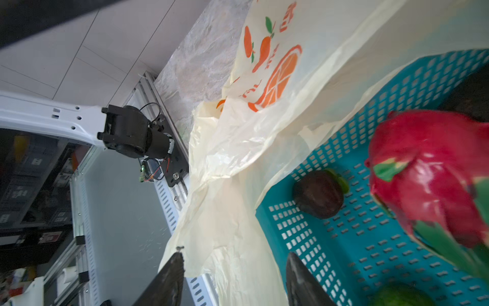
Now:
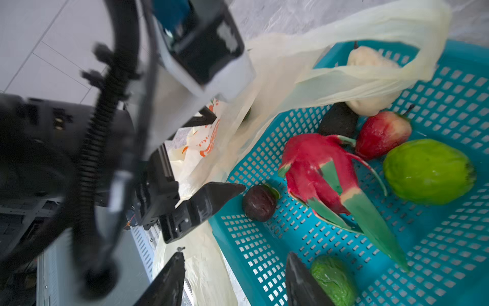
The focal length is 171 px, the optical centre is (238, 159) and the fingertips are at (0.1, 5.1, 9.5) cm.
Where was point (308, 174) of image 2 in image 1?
[436, 184]
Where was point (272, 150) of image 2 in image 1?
[358, 126]
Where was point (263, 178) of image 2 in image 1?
[326, 161]
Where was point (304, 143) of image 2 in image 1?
[437, 129]
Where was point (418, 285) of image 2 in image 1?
out of view
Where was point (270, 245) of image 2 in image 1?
[321, 246]
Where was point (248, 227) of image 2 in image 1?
[296, 220]
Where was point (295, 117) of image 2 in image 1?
[419, 79]
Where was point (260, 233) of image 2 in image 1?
[309, 228]
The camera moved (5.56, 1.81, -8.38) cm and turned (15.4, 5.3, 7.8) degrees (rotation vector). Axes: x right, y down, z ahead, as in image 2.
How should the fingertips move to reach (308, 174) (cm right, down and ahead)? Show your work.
In image 1: (436, 184)
Lens distortion: small
Corrected for the turn = (436, 184) rotated by (-15.4, -5.3, -7.8) degrees = (416, 203)
Parallax in x = 416 − 308 = 108 px
Pixels from centre = 416 − 238 = 178 px
Depth = (focal length × move right − pixels from centre × move ahead) / parallax = (171 × 5.56 − 178 × (-8.38)) / 108 = (950.76 − (-1491.64)) / 108 = 2442.4 / 108 = 22.6 cm
Right of the camera ≈ 9.2 cm
Down from the camera ≈ 1.7 cm
From the fingertips = (right, down, depth) − fingertips = (9.2, 1.7, 22.6) − (0.1, 5.1, 9.5) = (9.1, -3.4, 13.1) cm
Between the fingers? no
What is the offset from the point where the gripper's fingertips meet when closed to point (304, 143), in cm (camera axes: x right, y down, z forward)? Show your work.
In image 1: (437, 129)
Lens distortion: small
Corrected for the turn = (437, 129) rotated by (-15.4, -5.3, -7.8) degrees = (397, 153)
Parallax in x = 397 − 304 = 93 px
Pixels from centre = 397 − 238 = 159 px
Depth = (focal length × move right − pixels from centre × move ahead) / parallax = (171 × 5.56 − 159 × (-8.38)) / 93 = (950.76 − (-1332.42)) / 93 = 2283.18 / 93 = 24.6 cm
Right of the camera = (x − centre x) × depth / focal length = (304 − 238) × 24.6 / 171 = 9.5 cm
Down from the camera = (y − centre y) × depth / focal length = (143 − 159) × 24.6 / 171 = -2.3 cm
From the fingertips = (right, down, depth) − fingertips = (9.5, -2.3, 24.6) − (0.1, 5.1, 9.5) = (9.4, -7.4, 15.1) cm
Between the fingers? no
